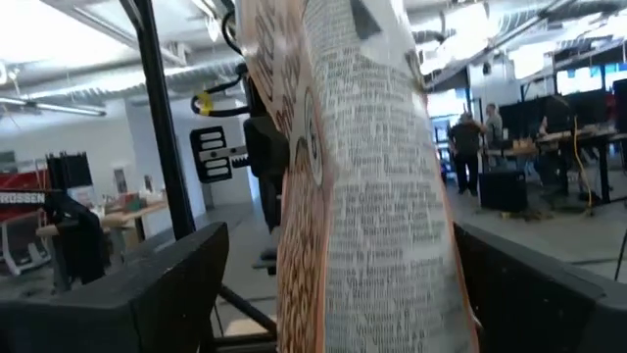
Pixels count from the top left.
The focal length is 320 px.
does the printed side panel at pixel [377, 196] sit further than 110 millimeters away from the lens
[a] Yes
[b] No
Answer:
[b]
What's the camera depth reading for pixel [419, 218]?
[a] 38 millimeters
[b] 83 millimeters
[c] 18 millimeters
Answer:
[b]
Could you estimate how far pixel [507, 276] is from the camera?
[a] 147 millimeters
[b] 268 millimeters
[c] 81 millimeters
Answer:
[c]
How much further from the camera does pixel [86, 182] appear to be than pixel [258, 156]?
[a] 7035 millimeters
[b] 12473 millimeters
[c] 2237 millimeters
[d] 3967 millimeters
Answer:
[d]
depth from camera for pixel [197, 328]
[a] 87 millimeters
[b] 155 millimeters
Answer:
[a]
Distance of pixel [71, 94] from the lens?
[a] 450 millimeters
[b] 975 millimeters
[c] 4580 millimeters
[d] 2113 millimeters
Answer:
[c]
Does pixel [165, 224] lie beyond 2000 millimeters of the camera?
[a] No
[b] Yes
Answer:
[b]
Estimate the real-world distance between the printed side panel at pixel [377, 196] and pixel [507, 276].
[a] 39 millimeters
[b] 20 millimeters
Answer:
[a]
